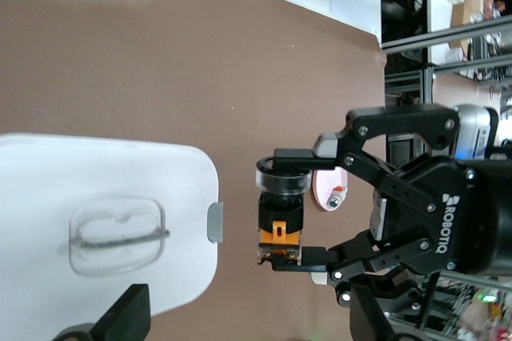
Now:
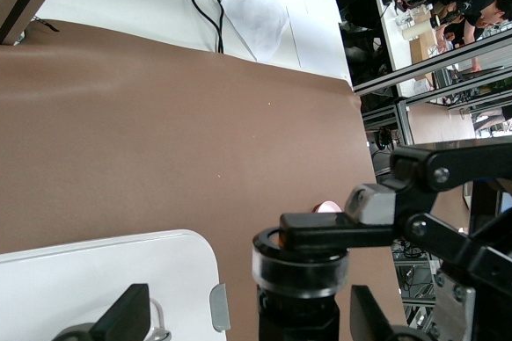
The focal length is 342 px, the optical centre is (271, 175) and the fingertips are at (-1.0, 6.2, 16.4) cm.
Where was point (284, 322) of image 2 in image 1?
[271, 207]
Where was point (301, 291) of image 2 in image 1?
[280, 191]
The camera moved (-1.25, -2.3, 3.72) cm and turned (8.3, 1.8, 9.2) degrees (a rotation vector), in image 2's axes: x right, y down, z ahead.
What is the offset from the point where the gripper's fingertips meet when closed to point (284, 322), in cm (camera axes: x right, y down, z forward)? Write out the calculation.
Same point in image 1: (271, 207)
Lens distortion: small
With the camera's turn undone = (271, 207) rotated by (-8.3, -1.8, -9.2) degrees = (269, 258)
Parallax in y = 258 − 322 = -64 px
Pixels from centre = 258 − 175 = 83 px
Depth = (focal length × move down − pixels from centre × move ahead) / parallax = (342 × (-2.3) − 83 × 3.72) / (-64) = (-786.6 − 308.76) / (-64) = -1095.36 / (-64) = 17.1 cm
Right of the camera = (x − centre x) × depth / focal length = (284 − 271) × 17.1 / 342 = 0.7 cm
Down from the camera = (y − centre y) × depth / focal length = (322 − 175) × 17.1 / 342 = 7.4 cm
From the fingertips = (right, down, depth) − fingertips = (0.7, 7.4, 17.1) − (-1.0, 6.2, 16.4) = (1.7, 1.2, 0.7) cm
Is that point where the fingertips would close? maybe
